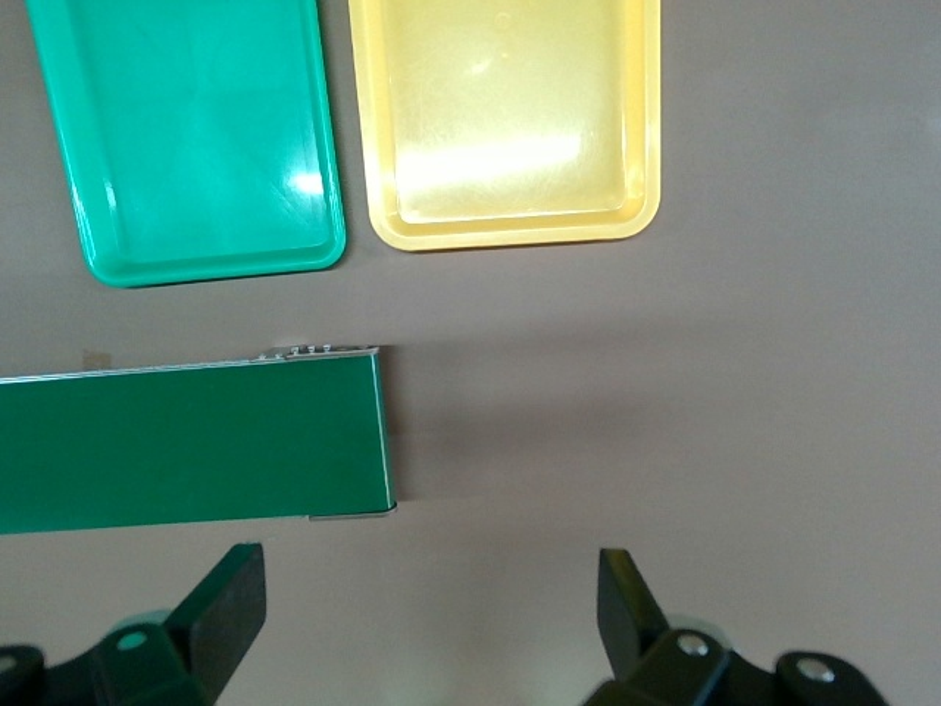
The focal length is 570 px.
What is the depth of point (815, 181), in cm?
53.2
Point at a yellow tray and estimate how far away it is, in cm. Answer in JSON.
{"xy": [510, 111], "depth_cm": 52.6}
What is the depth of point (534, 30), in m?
0.51
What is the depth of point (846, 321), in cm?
55.7
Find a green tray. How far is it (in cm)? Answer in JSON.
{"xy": [191, 113], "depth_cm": 53.3}
